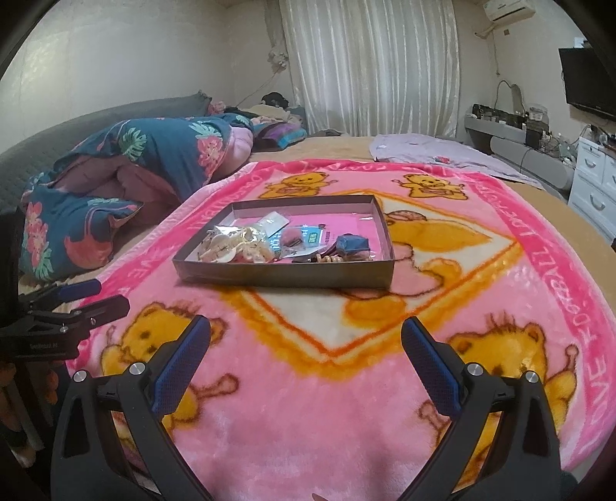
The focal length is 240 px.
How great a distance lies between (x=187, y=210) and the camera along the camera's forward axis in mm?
575

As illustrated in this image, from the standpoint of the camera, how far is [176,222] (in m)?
0.543

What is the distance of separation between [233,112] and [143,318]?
7.389 ft

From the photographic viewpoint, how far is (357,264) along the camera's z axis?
0.855ft

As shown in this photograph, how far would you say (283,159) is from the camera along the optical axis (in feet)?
3.538

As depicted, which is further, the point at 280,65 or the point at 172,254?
the point at 280,65

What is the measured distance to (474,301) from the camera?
225mm

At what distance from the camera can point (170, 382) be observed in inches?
2.55

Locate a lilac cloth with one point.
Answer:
[431,150]

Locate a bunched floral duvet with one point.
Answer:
(116, 181)

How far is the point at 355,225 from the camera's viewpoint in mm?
417

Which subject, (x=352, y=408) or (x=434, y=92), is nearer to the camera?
(x=352, y=408)

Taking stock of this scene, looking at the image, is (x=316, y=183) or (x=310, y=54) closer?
(x=316, y=183)

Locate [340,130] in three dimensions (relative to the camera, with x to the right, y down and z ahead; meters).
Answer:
(0.418, -1.468, 2.544)

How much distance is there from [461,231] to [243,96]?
3.072 m

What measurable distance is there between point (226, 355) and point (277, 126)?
1509 mm

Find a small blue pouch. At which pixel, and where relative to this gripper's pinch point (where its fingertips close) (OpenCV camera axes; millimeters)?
[352, 244], offset (56, -47, 151)

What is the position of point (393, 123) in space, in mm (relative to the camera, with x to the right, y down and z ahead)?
(1031, -1516, 2334)

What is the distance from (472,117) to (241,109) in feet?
8.744

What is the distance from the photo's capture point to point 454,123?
2.133 meters
